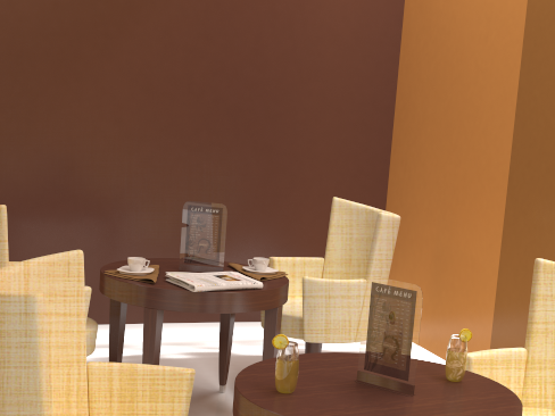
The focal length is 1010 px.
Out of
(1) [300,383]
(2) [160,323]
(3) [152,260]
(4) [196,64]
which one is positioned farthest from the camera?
(4) [196,64]

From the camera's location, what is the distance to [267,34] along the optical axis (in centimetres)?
631

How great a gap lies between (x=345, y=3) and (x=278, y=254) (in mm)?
1646

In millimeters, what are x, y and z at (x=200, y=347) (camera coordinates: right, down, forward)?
(-462, 846, 6171)

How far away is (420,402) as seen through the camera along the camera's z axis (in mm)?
2907

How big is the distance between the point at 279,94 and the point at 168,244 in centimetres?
116

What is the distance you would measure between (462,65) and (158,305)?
8.01ft

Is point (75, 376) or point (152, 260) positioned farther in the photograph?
point (152, 260)

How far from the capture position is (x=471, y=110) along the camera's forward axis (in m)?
5.66

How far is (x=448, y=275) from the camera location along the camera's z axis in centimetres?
583

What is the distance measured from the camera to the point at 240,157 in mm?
6343

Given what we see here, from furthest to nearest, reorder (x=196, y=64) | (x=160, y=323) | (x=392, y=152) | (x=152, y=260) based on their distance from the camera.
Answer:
(x=392, y=152)
(x=196, y=64)
(x=152, y=260)
(x=160, y=323)

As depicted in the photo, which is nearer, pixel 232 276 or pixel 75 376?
pixel 75 376

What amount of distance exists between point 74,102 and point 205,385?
5.94ft

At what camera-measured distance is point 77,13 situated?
5879mm

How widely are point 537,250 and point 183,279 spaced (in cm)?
178

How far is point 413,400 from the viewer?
9.60 feet

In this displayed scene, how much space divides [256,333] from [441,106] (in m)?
1.92

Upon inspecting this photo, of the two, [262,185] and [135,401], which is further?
[262,185]

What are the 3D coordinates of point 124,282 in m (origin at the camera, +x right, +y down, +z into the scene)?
(-0.66, 0.33, 4.47)

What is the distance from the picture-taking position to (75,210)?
6010mm

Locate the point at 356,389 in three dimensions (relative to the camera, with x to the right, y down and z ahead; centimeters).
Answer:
(24, 55, 301)

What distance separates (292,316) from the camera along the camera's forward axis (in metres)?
5.04
